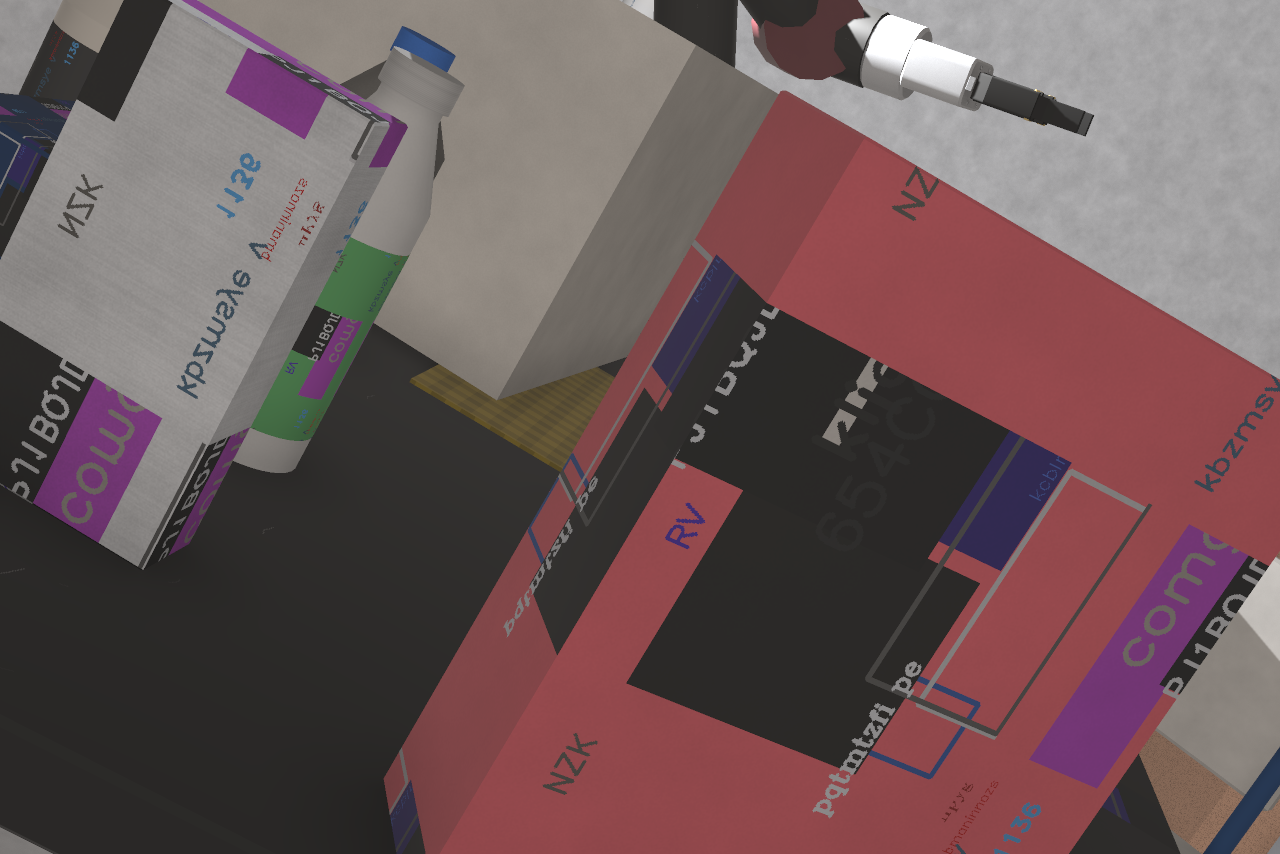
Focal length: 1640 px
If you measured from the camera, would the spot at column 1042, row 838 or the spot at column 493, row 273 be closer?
The spot at column 1042, row 838.
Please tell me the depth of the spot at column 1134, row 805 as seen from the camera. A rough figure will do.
583 mm.
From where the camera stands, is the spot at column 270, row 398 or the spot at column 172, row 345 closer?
The spot at column 172, row 345.
